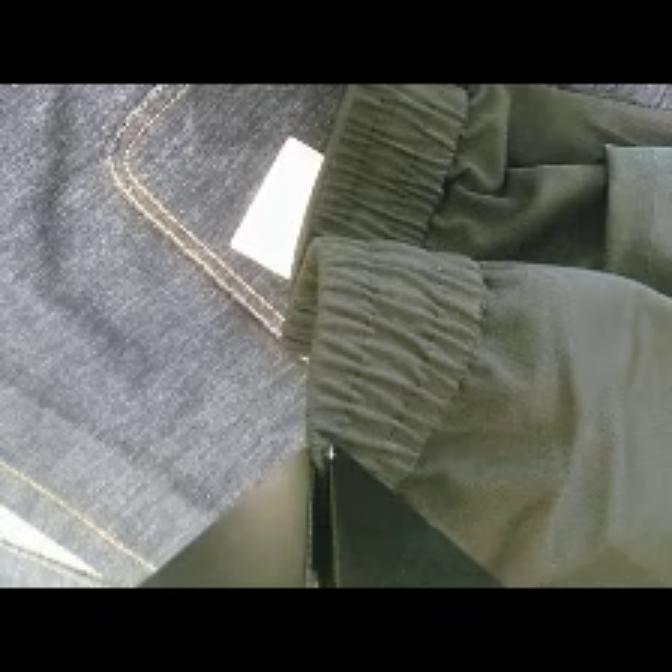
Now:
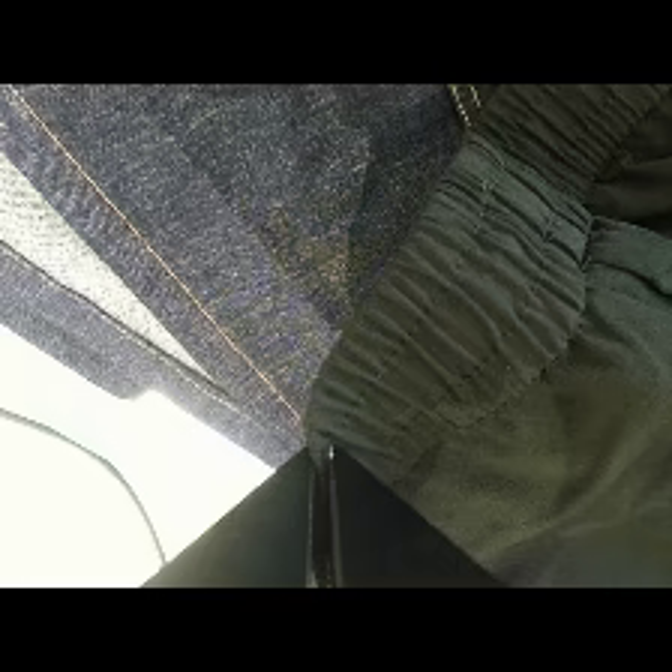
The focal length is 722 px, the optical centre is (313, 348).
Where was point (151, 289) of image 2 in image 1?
[31, 510]
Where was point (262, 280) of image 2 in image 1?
[127, 485]
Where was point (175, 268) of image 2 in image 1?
[48, 489]
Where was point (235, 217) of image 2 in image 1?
[88, 438]
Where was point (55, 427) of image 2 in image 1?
out of view
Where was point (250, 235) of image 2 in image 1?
[105, 450]
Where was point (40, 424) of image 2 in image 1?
out of view
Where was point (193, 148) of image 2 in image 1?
[37, 392]
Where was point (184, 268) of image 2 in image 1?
[55, 488]
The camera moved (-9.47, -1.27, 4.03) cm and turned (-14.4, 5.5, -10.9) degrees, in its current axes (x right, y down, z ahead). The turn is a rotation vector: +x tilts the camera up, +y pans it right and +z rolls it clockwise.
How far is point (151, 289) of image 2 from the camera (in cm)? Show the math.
Same point in image 1: (31, 510)
Lens distortion: small
Without the rotation = (31, 510) rotated by (14.4, -5.5, 10.9) degrees = (-56, 266)
Parallax in x = -56 - 151 = -207 px
Pixels from centre = -56 - 313 = -369 px
Depth = (focal length * move right - pixels from centre * move ahead) / parallax = (722 * (-9.47) - (-369) * 4.03) / (-207) = (-6837.34 - (-1487.07)) / (-207) = -5350.27 / (-207) = 25.8 cm
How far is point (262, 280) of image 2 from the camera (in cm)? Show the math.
Same point in image 1: (127, 485)
Lens distortion: small
Without the rotation = (127, 485) rotated by (14.4, -5.5, 10.9) degrees = (47, 259)
Parallax in x = 47 - 262 = -215 px
Pixels from centre = 47 - 313 = -266 px
Depth = (focal length * move right - pixels from centre * move ahead) / parallax = (722 * (-9.47) - (-266) * 4.03) / (-215) = (-6837.34 - (-1071.98)) / (-215) = -5765.36 / (-215) = 26.8 cm
